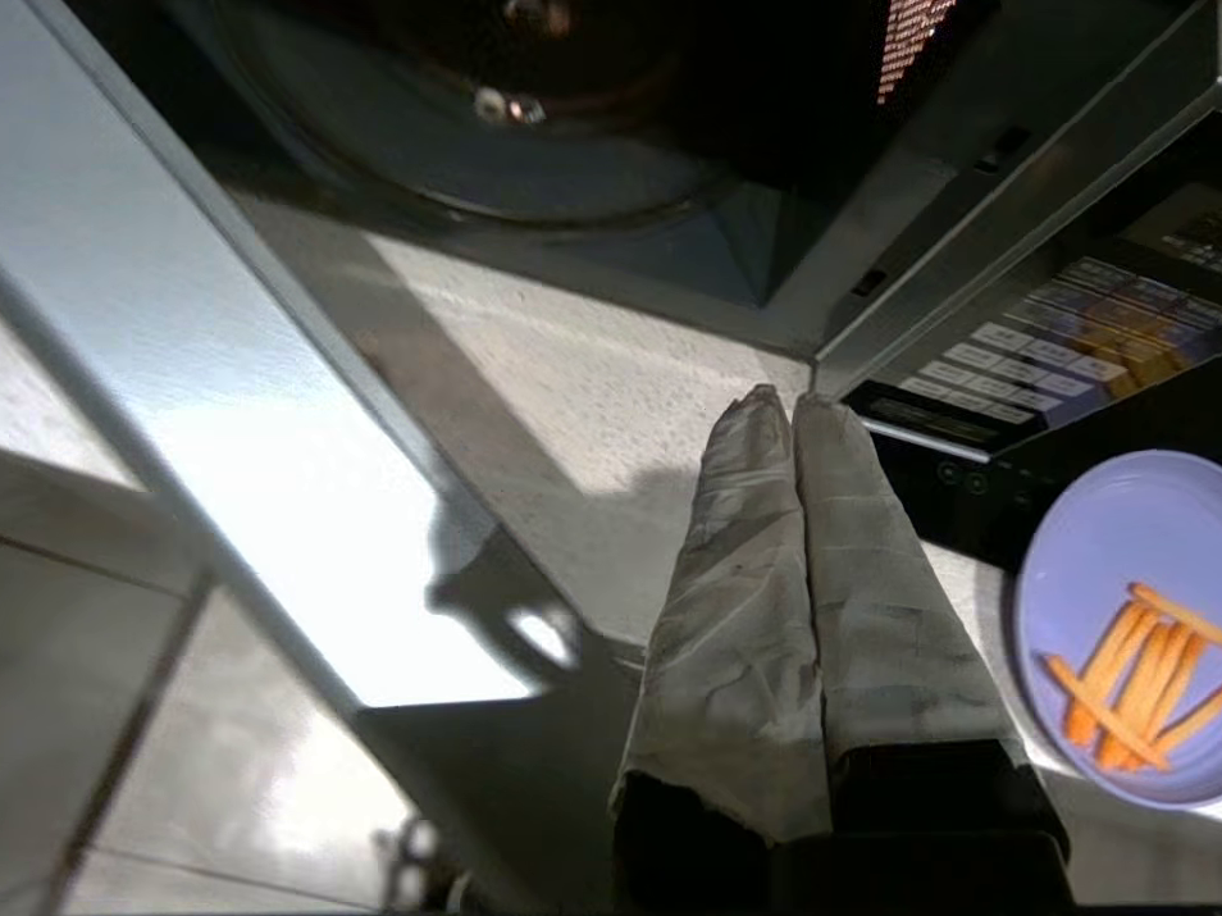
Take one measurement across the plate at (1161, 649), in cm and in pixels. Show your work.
Actual span ≈ 19.8 cm
Edge pixels: (1161, 451), (1161, 806)
Span in the image = 806 - 451 = 355 px
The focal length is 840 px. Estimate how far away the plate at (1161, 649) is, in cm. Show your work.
Distance from the camera = focal length * actual span / span in the image = 840 * 19.8 / 355 = 46.9 cm
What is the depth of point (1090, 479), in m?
0.465
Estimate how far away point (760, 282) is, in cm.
40.6
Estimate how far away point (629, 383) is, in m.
0.438
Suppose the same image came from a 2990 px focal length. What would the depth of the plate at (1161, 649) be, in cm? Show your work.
Distance from the camera = focal length * actual span / span in the image = 2990 * 19.8 / 355 = 166.8 cm
